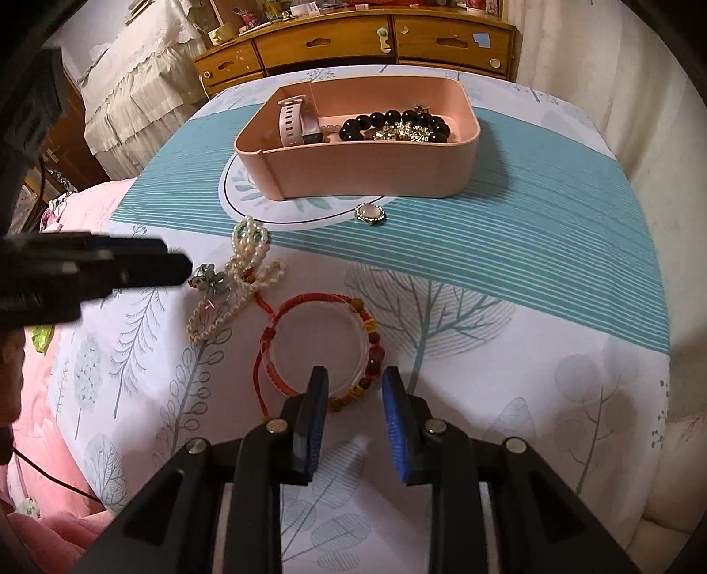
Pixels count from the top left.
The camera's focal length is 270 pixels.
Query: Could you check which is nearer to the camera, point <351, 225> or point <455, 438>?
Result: point <455, 438>
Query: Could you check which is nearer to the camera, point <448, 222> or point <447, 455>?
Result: point <447, 455>
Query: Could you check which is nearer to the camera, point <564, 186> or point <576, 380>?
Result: point <576, 380>
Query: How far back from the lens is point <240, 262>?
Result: 17.2 cm
